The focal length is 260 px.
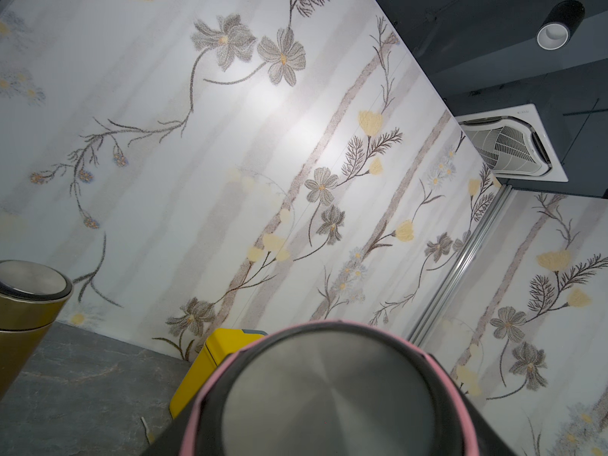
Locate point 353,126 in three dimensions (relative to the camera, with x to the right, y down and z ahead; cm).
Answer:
(13.7, -25.6, 66.8)

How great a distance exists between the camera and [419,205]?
785 millimetres

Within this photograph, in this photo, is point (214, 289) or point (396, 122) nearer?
point (214, 289)

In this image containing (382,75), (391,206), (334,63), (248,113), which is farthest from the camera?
(391,206)

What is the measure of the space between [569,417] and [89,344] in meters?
1.000

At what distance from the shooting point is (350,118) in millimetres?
662

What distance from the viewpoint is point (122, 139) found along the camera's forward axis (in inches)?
20.27

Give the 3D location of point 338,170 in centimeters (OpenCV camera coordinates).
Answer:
(9.6, -14.6, 68.0)

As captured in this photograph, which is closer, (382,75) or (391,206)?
(382,75)

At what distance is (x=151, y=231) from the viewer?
0.569 m

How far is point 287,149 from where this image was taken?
624 mm

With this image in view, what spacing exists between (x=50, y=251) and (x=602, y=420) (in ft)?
3.775

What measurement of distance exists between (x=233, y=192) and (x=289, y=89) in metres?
0.260

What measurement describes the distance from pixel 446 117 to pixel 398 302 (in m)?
0.581

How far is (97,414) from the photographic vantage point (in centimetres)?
40.7

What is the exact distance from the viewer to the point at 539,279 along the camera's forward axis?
676mm

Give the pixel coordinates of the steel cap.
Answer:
(328, 398)

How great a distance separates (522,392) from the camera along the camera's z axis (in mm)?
599
